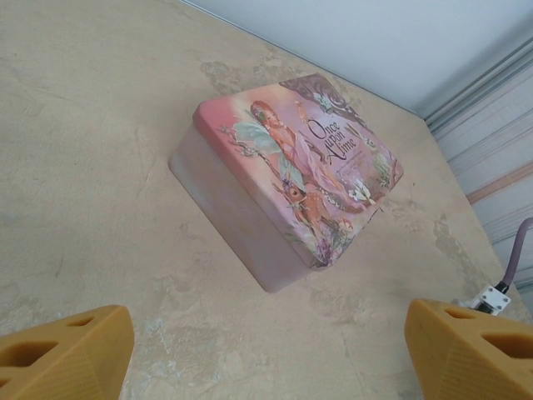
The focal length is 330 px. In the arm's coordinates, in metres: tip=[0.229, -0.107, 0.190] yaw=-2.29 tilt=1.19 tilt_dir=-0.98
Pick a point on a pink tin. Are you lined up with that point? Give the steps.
Pink tin: pixel (281, 164)
Where the gripper would land, going straight down: (121, 393)
Error right in the picture ~ 0.074 m
Error up in the picture ~ 0.177 m
Picture right, in the arm's axes = (cos(yaw), sin(yaw)) = (cos(-2.29), sin(-2.29)) = (-0.659, -0.752)
Picture up, in the arm's axes = (-sin(yaw), cos(yaw)) = (0.752, -0.659)
Move = error right * picture right + error up * picture up = 0.074 * (-0.659, -0.752) + 0.177 * (0.752, -0.659) = (0.084, -0.172) m
Goal = tip + move = (0.229, -0.107) + (0.084, -0.172) = (0.313, -0.279) m
Distance to move = sqrt(0.084**2 + (-0.172)**2) = 0.191 m
Lined up (within 0.02 m)? 0.191 >= 0.02, so no
